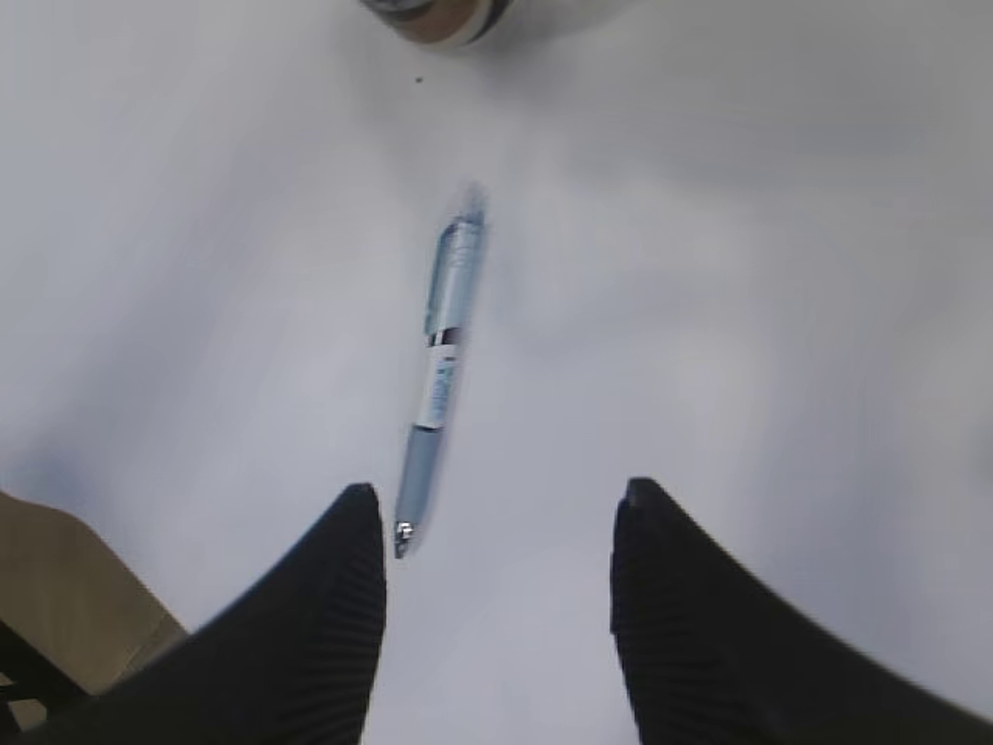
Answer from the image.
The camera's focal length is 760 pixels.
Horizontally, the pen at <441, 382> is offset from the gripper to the left.
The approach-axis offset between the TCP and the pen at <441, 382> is 16.3 centimeters.
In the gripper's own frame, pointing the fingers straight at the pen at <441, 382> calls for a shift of 1.7 centimeters to the left and 6.3 centimeters down.
